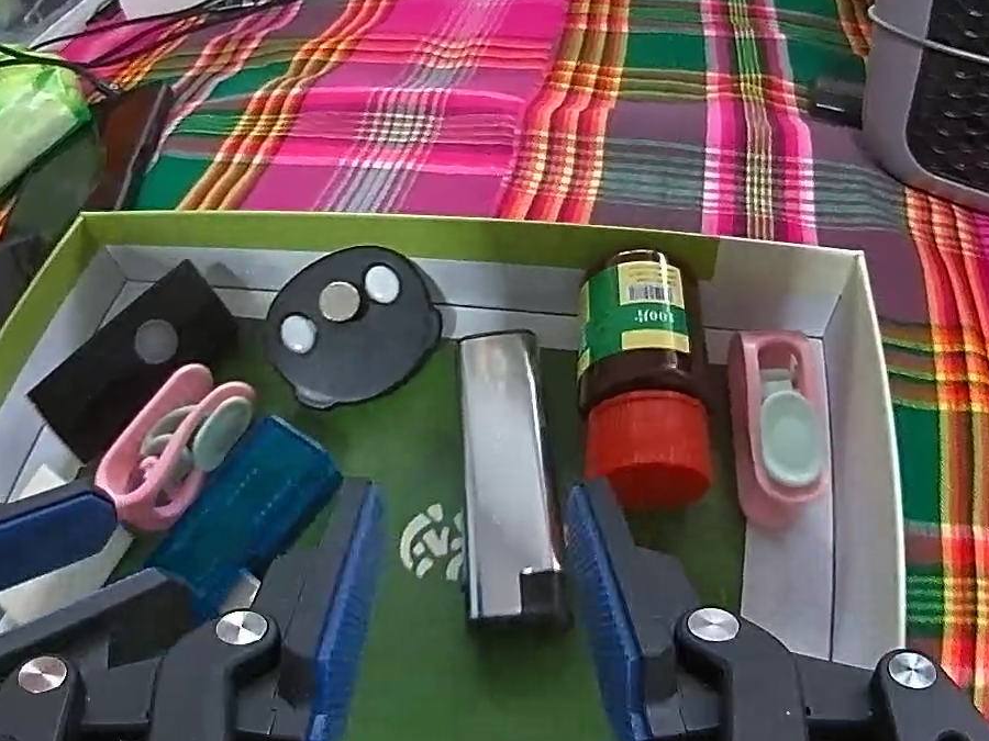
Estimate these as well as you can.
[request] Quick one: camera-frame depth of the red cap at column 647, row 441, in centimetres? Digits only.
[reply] 13.0
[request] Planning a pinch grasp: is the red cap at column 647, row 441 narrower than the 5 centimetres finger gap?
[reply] yes
